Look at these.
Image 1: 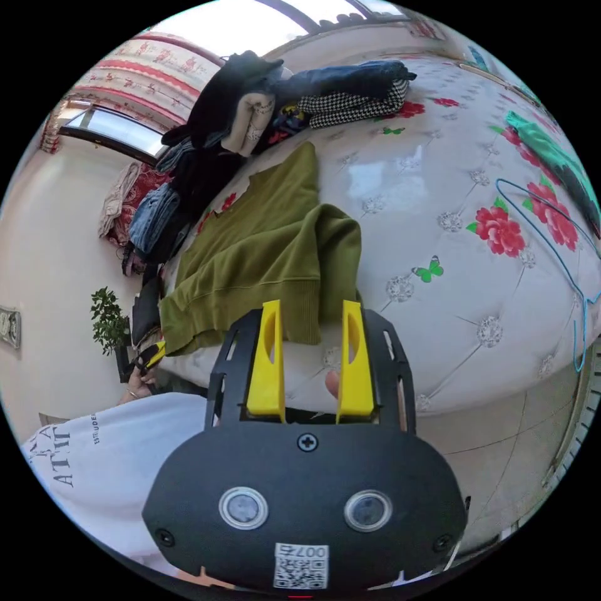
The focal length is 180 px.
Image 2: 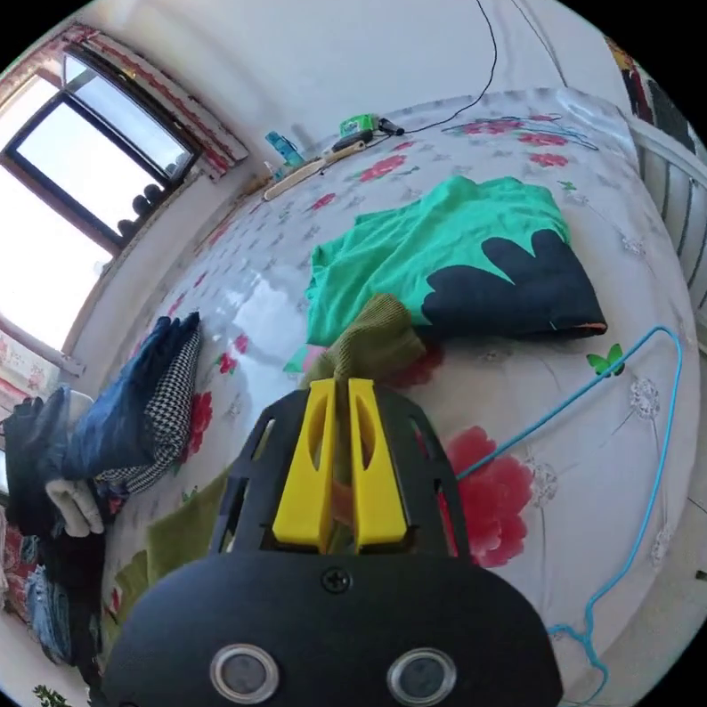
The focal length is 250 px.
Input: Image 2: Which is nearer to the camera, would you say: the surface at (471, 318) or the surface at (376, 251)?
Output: Comparing the surface at (471, 318) and the surface at (376, 251), the smaller distance from the camera belongs to the surface at (471, 318).
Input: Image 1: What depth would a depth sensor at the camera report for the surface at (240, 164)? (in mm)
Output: Measured from the camera, the surface at (240, 164) is 571 mm away.
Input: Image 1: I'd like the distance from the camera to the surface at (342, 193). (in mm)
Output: Along the camera's viewing axis, the surface at (342, 193) is 259 mm out.
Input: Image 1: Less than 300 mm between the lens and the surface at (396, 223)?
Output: yes
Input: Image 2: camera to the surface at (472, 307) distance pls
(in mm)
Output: From the lens, the surface at (472, 307) is about 198 mm away.
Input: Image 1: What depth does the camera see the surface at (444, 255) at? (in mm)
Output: The range from the camera to the surface at (444, 255) is 161 mm.
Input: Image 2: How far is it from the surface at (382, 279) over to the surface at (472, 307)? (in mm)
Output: The vector from the surface at (382, 279) to the surface at (472, 307) has a length of 98 mm.
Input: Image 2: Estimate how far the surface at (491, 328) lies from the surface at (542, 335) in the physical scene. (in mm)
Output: In the real scene, the surface at (542, 335) and the surface at (491, 328) are separated by 58 mm, point to point.
